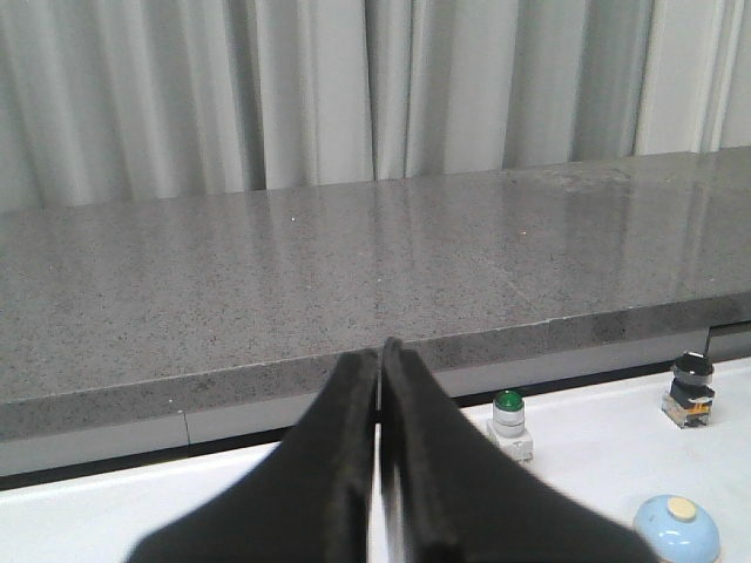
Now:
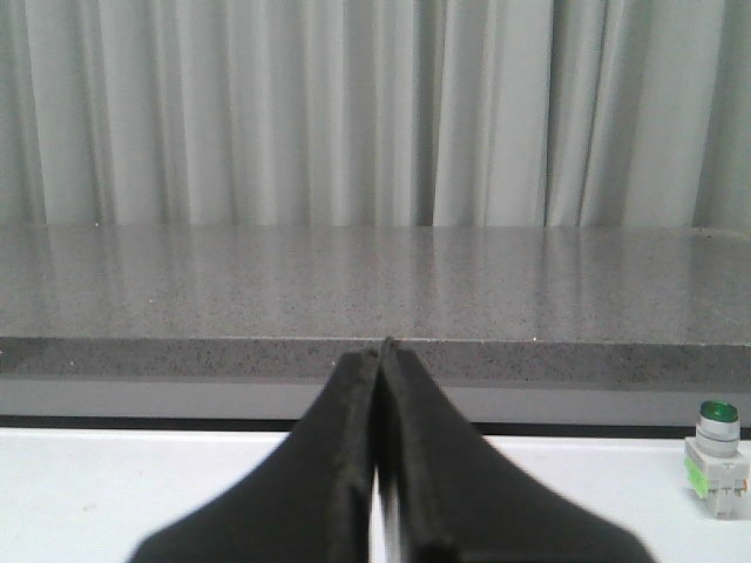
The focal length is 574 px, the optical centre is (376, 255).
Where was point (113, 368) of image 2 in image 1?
out of view
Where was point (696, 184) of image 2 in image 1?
[504, 127]
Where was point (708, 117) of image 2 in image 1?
[511, 64]
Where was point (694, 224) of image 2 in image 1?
[503, 166]
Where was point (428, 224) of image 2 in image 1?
[262, 188]
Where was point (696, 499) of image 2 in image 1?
hidden
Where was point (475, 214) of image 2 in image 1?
[308, 169]
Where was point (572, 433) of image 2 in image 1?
hidden
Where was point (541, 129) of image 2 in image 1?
[363, 84]
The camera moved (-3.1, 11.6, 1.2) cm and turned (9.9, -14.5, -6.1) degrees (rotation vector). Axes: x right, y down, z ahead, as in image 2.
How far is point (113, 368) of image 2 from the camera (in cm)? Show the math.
In image 1: out of view, so can't triangulate
Depth by eye ≈ 54.5 cm
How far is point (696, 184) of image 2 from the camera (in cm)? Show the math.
In image 1: (504, 127)
Lens distortion: small
Corrected for the turn = (504, 127) rotated by (-9.9, 14.5, 6.1) degrees = (673, 245)
Disparity in y = 245 − 184 = 61 px
Pixels from centre = 245 − 255 = -10 px
Depth = (focal length × move down − pixels from centre × move ahead) / disparity = (574 × 11.6 − (-10) × 1.2) / 61 = (6658.4 − (-12)) / 61 = 6670.4 / 61 = 109.4 cm
